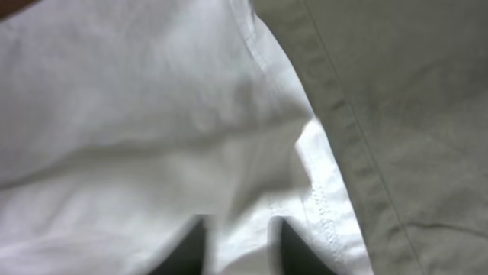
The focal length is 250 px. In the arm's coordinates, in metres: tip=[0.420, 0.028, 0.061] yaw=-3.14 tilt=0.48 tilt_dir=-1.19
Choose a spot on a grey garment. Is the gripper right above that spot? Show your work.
Grey garment: at (389, 56)
Spot straight below the gripper: (261, 193)
Offset right in the picture ≈ 0.075 m
Offset up in the picture ≈ 0.083 m
Picture right, in the arm's axes = (cos(yaw), sin(yaw)) = (cos(-3.14), sin(-3.14)) = (-1.000, -0.002)
Picture up, in the arm's axes = (-sin(yaw), cos(yaw)) = (0.002, -1.000)
Move = offset right × picture right + offset up × picture up = 0.075 × (-1.000, -0.002) + 0.083 × (0.002, -1.000) = (-0.075, -0.083) m
Goal = tip + move = (0.420, 0.028) + (-0.075, -0.083) = (0.345, -0.055) m
Length of the move = √((-0.075)² + (-0.083)²) = 0.112 m
Lined up (within 0.02 m)? 0.112 ≥ 0.02, so no
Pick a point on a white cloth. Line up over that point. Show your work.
White cloth: at (156, 115)
Spot straight below the gripper: (261, 193)
Offset right in the picture ≈ -0.074 m
Offset up in the picture ≈ 0.050 m
Picture right, in the arm's axes = (cos(yaw), sin(yaw)) = (cos(-3.14), sin(-3.14)) = (-1.000, -0.002)
Picture up, in the arm's axes = (-sin(yaw), cos(yaw)) = (0.002, -1.000)
Move = offset right × picture right + offset up × picture up = -0.074 × (-1.000, -0.002) + 0.050 × (0.002, -1.000) = (0.074, -0.050) m
Goal = tip + move = (0.420, 0.028) + (0.074, -0.050) = (0.494, -0.022) m
Length of the move = √(0.074² + (-0.050)²) = 0.089 m
Lined up already (within 0.02 m)? 0.089 ≥ 0.02, so no
